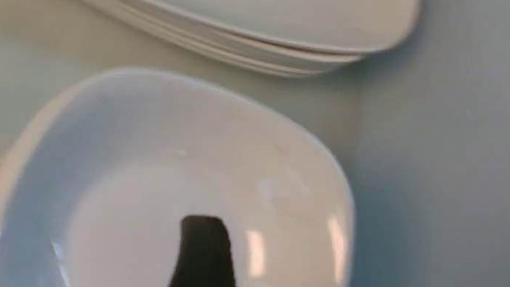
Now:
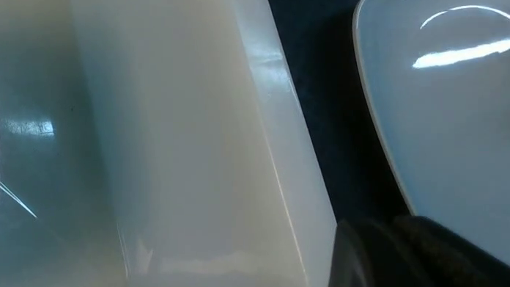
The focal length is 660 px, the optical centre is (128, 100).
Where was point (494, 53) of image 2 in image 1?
out of view
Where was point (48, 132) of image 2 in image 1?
hidden
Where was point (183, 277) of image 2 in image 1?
out of view
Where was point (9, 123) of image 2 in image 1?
hidden
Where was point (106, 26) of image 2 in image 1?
[406, 196]
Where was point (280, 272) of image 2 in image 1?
out of view
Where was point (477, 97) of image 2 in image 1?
out of view
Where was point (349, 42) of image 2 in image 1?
out of view
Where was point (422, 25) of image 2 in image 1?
out of view
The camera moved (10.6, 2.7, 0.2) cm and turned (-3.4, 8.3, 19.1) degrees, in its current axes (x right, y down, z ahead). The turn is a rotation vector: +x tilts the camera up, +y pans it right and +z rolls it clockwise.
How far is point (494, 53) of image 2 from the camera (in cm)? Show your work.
In image 1: out of view, so can't triangulate
Depth by eye ≈ 47.2 cm
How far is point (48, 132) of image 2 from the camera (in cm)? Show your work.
In image 1: hidden, so can't triangulate
Depth by eye ≈ 36.0 cm
